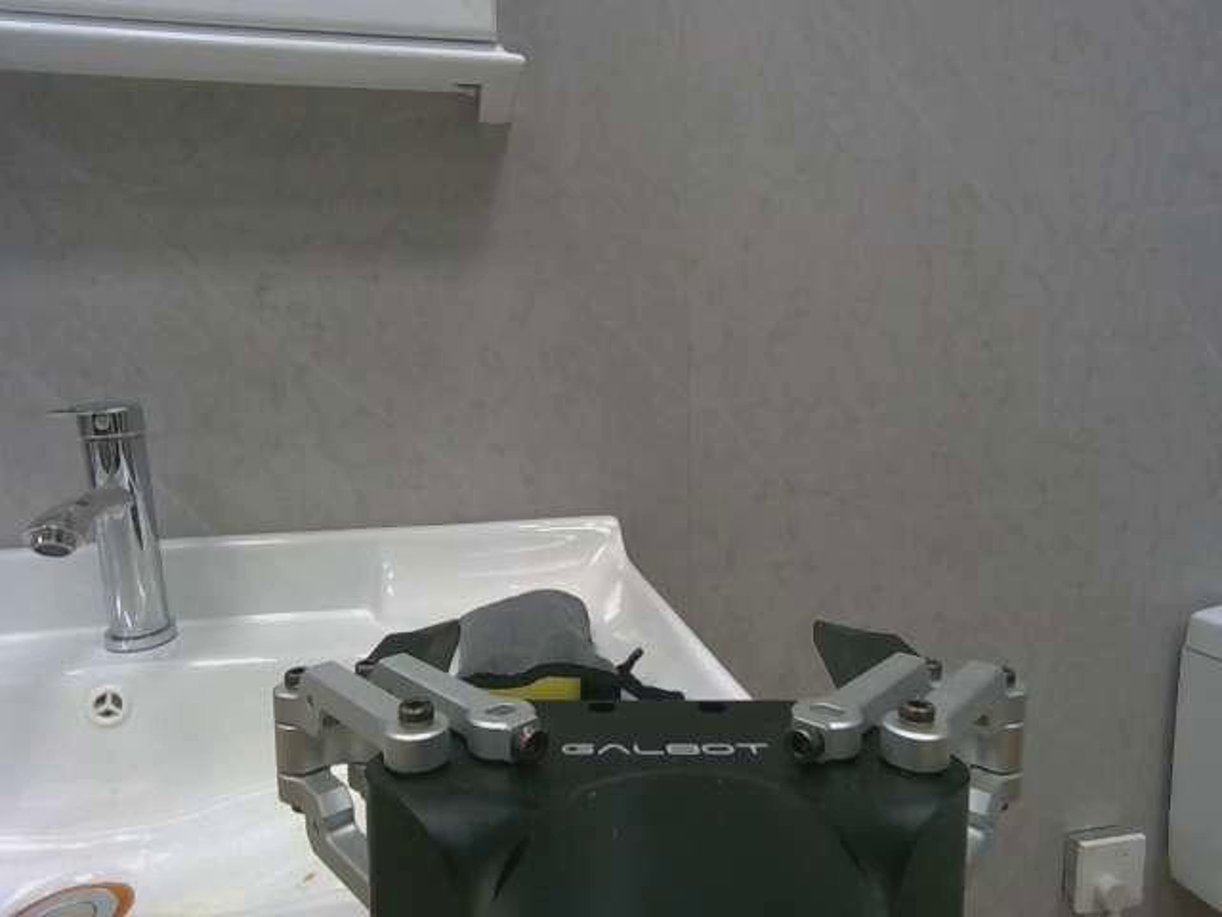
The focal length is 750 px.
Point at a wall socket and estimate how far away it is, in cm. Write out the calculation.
Location: (1110, 862)
Edges: (1062, 872), (1144, 872)
Span in the image = 1144 - 1062 = 82 px
True span ≈ 9.1 cm
Depth = focal length · true span / span in the image = 750 · 9.1 / 82 = 83.2 cm
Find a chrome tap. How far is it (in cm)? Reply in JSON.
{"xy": [115, 528], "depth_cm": 56.6}
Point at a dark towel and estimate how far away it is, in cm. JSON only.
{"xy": [514, 629], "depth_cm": 48.5}
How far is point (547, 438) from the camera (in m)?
0.71
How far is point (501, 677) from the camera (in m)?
0.43
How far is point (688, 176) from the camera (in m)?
0.71
